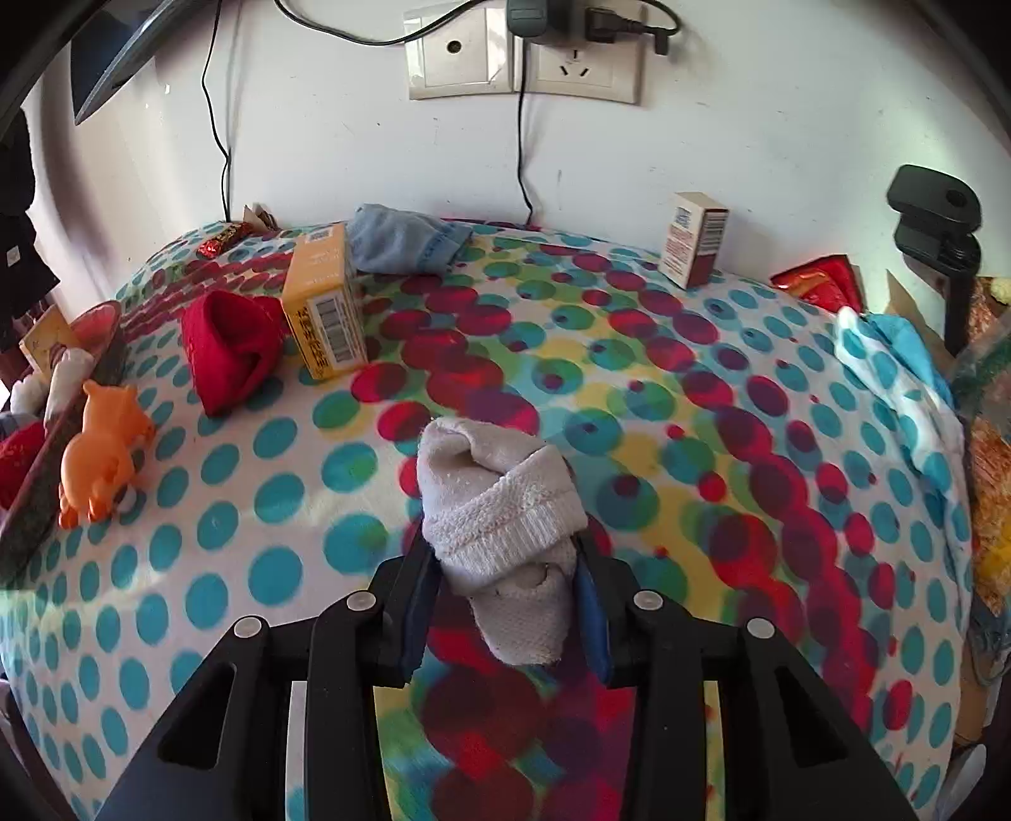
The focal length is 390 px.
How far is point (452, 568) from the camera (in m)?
0.094
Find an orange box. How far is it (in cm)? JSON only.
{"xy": [325, 303], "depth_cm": 15.1}
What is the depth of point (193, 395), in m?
0.179
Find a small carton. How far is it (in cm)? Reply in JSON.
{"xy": [692, 239], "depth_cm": 20.2}
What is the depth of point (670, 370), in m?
0.180
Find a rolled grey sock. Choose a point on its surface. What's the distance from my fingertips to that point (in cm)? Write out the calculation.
Where the fingertips would meet: pixel (508, 535), depth ≈ 12.9 cm
Rolled grey sock: pixel (498, 504), depth ≈ 9.6 cm
Forward = object depth - fingertip depth = 9.6 - 12.9 = -3.3 cm
Right of the fingertips ≈ -0.3 cm
Down from the fingertips ≈ -1.7 cm
Total distance = √(forward² + right² + down²) = √((-3.3)² + (-0.3)² + (-1.7)²) = 3.7 cm
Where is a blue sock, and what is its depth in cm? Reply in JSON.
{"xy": [403, 246], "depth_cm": 22.9}
